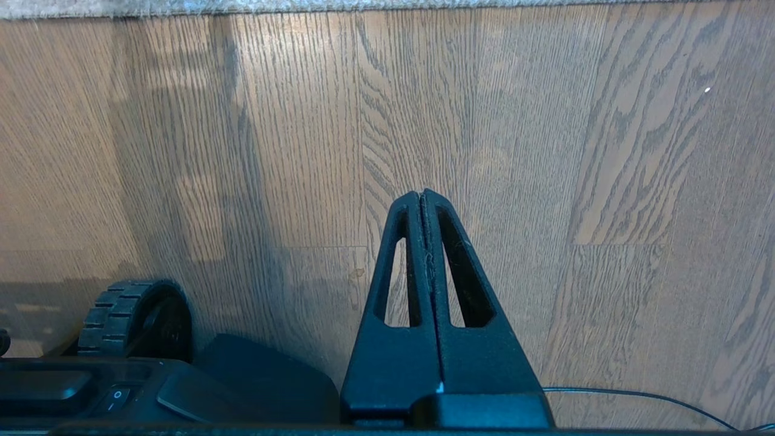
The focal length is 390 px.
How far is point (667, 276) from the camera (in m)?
0.494
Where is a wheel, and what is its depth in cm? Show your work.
Location: (138, 318)
Edge pixels: (86, 316), (191, 321)
Size in the image = √((191 − 86)² + (321 − 316)²) = 105 px
Real size ≈ 12.7 cm
Distance = focal length × real size ÷ size in the image = 390 × 12.7 ÷ 105 = 47.2 cm
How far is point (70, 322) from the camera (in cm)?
56.5
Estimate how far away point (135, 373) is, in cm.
35.2
